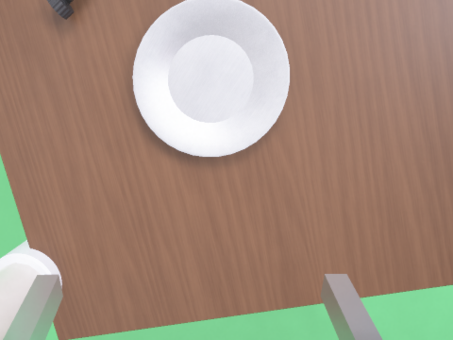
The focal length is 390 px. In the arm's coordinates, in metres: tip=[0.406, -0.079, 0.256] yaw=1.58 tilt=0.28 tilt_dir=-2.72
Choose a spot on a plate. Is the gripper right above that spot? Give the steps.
Plate: at (210, 76)
Going straight down, the gripper lands at: (218, 161)
Gap right in the picture ~ -0.010 m
Gap up in the picture ~ 0.094 m
Picture right, in the arm's axes = (cos(yaw), sin(yaw)) = (cos(1.58), sin(1.58)) = (-0.009, 1.000)
Picture up, in the arm's axes = (-sin(yaw), cos(yaw)) = (-1.000, -0.009)
Move = gap right * picture right + gap up * picture up = -0.010 * (-0.009, 1.000) + 0.094 * (-1.000, -0.009) = (-0.094, -0.011) m
New position = tip + move = (0.406, -0.079) + (-0.094, -0.011) = (0.312, -0.090) m
Distance to move = sqrt((-0.094)**2 + (-0.011)**2) = 0.095 m
Lined up (within 0.02 m)? 0.095 >= 0.02, so no
